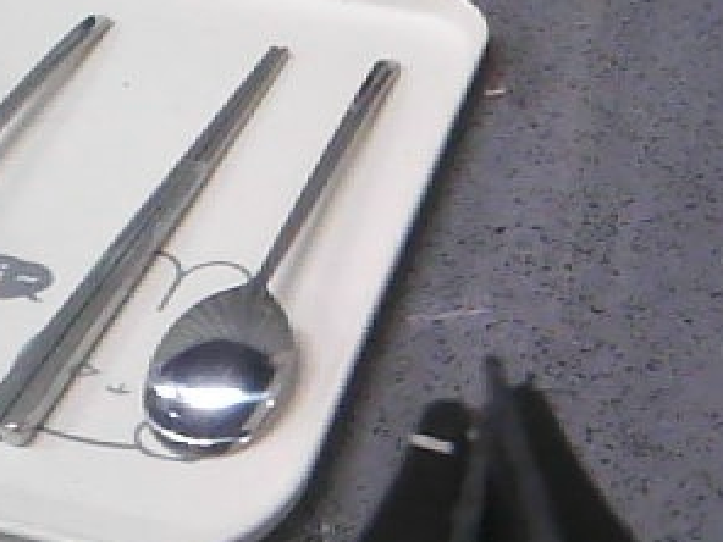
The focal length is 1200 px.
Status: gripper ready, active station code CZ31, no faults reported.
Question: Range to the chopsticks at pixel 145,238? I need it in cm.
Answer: 36.7 cm

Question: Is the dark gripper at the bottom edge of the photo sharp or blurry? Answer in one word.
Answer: Blurry

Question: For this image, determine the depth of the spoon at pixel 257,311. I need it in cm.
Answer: 32.9 cm

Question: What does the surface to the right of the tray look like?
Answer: It is a grey surface with dark speckles.

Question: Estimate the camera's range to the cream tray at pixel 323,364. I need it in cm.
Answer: 33.3 cm

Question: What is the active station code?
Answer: The code is CZ31.

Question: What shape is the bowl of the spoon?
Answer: The bowl of the spoon is oval.

